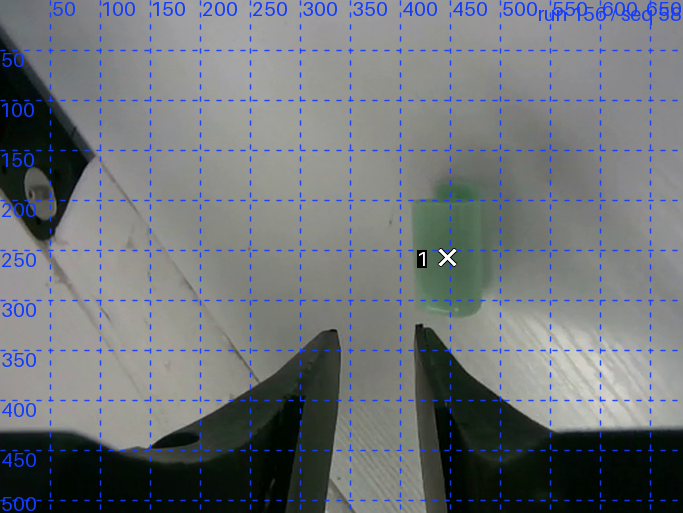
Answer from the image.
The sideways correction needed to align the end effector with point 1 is 2.3 centimeters to the right.
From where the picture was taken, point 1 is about 17.0 centimeters away.
